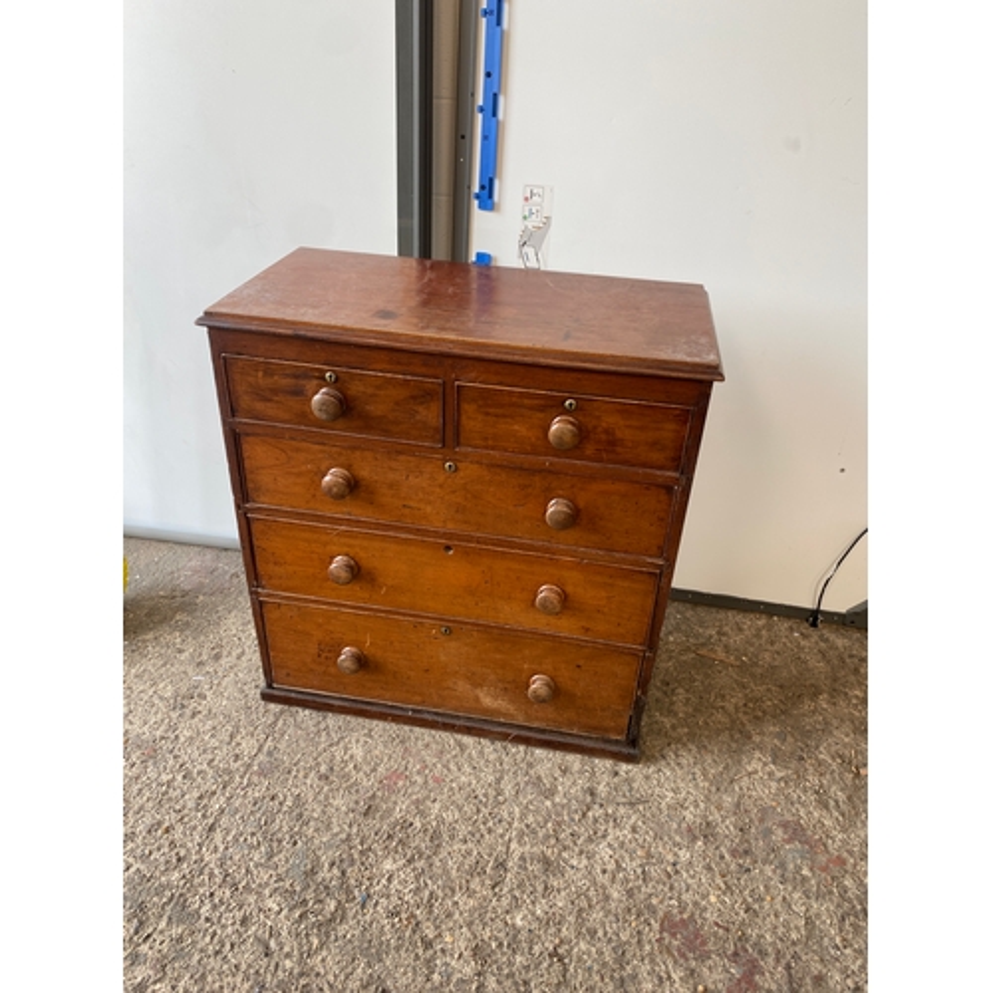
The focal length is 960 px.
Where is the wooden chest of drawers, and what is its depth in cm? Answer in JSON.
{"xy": [463, 487], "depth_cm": 179.3}
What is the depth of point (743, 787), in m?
2.02
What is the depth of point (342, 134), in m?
2.10
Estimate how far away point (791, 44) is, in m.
1.88
